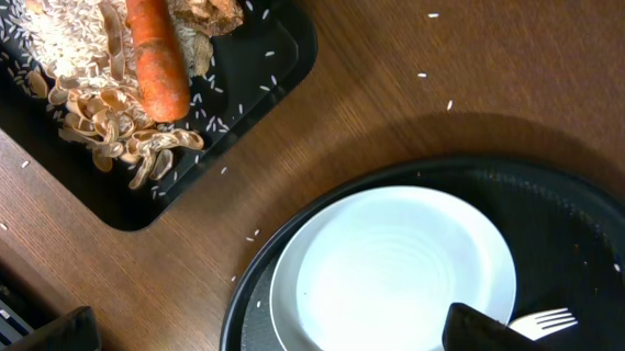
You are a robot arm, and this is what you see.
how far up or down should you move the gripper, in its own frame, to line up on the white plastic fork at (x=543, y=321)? down 0.149 metres
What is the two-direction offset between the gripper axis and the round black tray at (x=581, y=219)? right 0.232 metres; down 0.060 metres
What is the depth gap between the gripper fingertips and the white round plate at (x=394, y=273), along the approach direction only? 0.161 metres
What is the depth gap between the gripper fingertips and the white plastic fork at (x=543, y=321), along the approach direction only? 0.147 metres
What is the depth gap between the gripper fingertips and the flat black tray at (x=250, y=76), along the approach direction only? 0.192 metres
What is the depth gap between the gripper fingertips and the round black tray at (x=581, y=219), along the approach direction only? 0.162 metres
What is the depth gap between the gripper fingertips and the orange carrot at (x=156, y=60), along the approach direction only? 0.161 metres
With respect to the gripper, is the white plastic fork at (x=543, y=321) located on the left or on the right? right
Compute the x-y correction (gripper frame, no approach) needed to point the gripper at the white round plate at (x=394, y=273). right 0.097 metres; down 0.109 metres
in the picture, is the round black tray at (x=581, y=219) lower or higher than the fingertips higher
